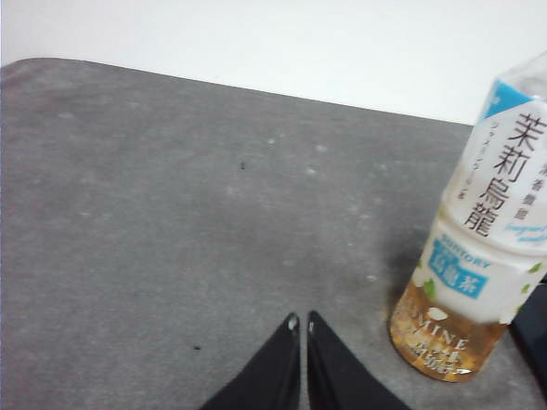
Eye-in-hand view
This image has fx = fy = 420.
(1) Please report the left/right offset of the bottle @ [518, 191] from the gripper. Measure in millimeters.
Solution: Just about 95 mm to the right.
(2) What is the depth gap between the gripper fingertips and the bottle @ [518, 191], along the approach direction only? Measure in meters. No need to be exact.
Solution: Around 0.08 m forward.
